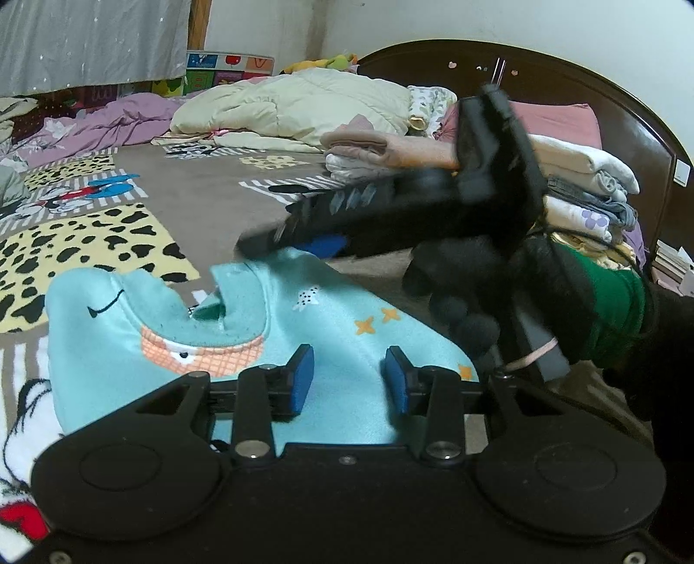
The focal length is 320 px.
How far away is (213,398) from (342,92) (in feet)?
3.360

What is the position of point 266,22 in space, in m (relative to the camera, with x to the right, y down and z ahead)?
(-0.461, -1.419, 1.327)

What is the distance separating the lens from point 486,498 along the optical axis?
4.5 cm

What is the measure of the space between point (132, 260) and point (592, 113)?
122.8cm

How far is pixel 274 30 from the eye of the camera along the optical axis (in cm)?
138.6

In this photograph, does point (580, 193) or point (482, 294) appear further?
point (580, 193)

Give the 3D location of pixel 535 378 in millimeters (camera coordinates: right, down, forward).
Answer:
(106, 57, 156)

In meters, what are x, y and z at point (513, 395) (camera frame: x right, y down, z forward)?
(0.046, 0.033, 0.079)

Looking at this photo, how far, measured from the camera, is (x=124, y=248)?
0.275 meters

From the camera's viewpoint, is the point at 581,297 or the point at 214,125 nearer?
the point at 581,297

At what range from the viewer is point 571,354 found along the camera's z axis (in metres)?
0.162

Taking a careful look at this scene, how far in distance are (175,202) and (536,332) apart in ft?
1.496

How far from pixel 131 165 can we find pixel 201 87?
99.8cm

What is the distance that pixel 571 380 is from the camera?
21.1cm

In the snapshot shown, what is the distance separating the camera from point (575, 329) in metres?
0.157

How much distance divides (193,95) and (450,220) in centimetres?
149.7

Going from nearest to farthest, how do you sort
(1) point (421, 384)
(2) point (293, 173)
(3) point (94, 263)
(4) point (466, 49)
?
1. (1) point (421, 384)
2. (3) point (94, 263)
3. (2) point (293, 173)
4. (4) point (466, 49)

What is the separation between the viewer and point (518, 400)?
3.12 inches

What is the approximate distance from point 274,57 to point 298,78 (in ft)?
2.794

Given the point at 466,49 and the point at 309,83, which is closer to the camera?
the point at 309,83

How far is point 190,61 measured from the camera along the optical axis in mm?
1162

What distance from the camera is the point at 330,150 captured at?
2.005 feet

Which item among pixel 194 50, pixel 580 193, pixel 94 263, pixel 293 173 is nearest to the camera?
pixel 94 263
